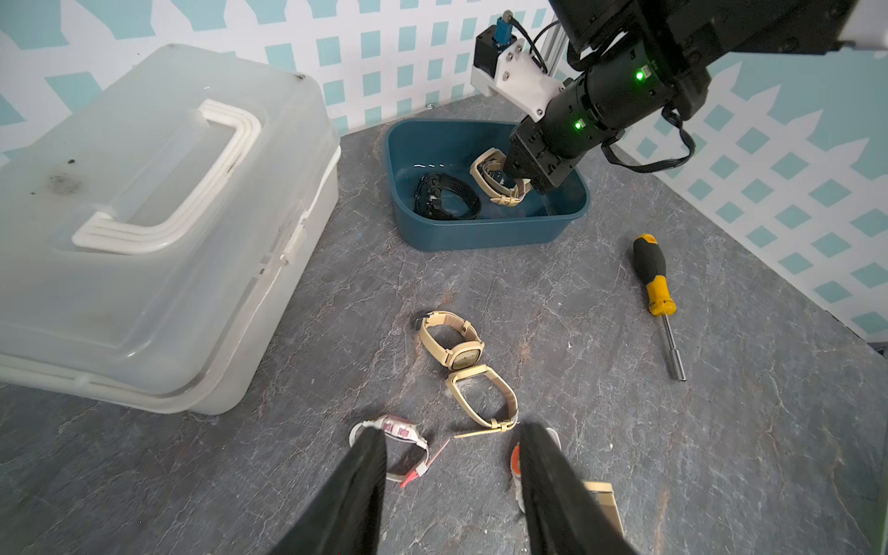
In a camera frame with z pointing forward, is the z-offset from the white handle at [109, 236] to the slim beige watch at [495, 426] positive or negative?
Positive
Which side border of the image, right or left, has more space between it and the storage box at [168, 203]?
Right
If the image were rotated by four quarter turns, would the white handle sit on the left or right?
Left
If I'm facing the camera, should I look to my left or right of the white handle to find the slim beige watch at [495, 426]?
Left
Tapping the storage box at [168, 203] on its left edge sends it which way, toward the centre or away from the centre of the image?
Toward the centre
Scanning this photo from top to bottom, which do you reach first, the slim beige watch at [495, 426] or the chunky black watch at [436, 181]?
The chunky black watch
